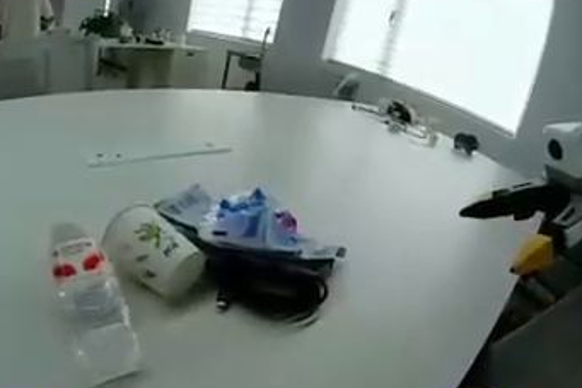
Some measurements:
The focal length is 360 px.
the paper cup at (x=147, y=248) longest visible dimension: 9.6 centimeters
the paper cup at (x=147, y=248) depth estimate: 30.5 centimeters
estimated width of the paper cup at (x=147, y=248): 6.0 centimeters
